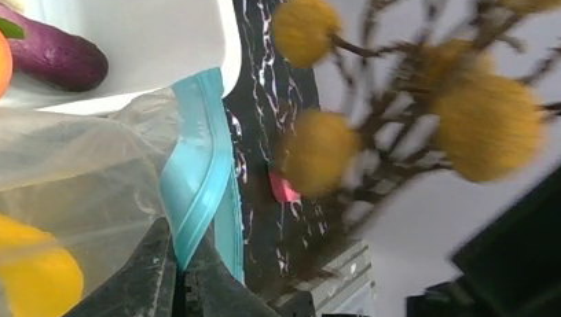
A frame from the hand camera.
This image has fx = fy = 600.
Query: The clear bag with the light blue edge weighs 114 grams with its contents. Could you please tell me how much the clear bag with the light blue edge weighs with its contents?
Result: 114 grams
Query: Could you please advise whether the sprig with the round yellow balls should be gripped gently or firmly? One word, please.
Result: Gently
Query: How long would a straight line from the spot at pixel x=476, y=69 to the berry sprig near x=488, y=125 be? Tell me briefly.
Result: Close to 0.015 meters.
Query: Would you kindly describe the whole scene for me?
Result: A clear plastic bag with a light blue edge is near the gripper, with something yellow showing at the lower left. Behind it is a white container holding a purple, eggplant-like item and something orange, on a dark surface with pale veins. On the right, a brown-stemmed sprig with round yellow balls appears close to the camera and partly blurred.
